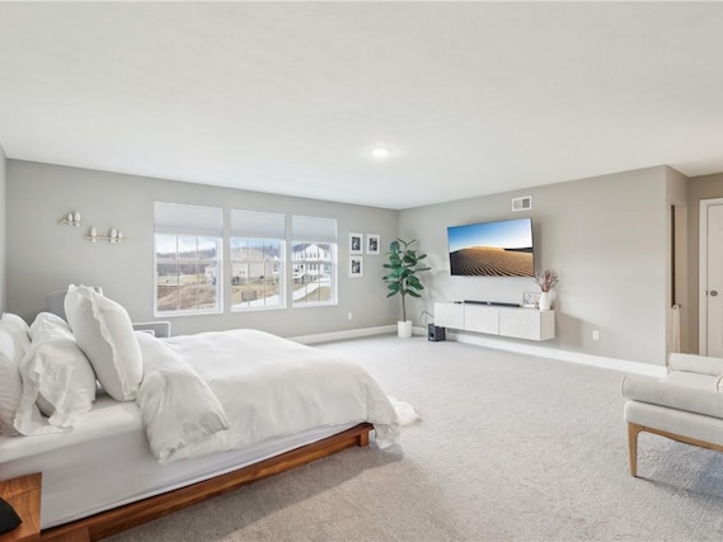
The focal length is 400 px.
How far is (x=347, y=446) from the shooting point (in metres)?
2.84

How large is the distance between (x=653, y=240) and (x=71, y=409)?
580 centimetres

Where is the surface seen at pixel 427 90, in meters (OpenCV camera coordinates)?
(0.44, -1.22, 2.71)

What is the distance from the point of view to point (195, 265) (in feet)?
18.5

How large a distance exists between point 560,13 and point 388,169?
2.98 meters

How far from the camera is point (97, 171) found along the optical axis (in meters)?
4.82

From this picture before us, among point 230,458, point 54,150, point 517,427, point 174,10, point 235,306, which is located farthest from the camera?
point 235,306

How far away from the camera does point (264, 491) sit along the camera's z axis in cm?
231

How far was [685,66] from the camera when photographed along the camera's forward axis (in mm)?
2437

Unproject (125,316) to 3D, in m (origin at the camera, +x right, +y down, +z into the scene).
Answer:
(-1.37, 0.26, 2.30)

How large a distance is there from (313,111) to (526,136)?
77.2 inches

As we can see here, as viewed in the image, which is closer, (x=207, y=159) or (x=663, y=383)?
(x=663, y=383)

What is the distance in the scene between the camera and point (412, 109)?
3.03m

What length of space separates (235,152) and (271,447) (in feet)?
9.66

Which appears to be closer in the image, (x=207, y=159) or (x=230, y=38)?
(x=230, y=38)

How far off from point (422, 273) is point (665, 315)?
380 centimetres

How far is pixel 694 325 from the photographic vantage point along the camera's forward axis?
5.41 m

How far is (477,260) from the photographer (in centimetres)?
654

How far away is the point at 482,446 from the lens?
114 inches

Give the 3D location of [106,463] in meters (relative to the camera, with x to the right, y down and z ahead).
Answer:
(-1.21, 0.92, 1.89)

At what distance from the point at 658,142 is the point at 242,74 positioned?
12.7ft

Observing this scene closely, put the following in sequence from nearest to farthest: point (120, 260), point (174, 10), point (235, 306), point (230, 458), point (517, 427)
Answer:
1. point (174, 10)
2. point (230, 458)
3. point (517, 427)
4. point (120, 260)
5. point (235, 306)

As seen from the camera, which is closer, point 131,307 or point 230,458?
point 230,458
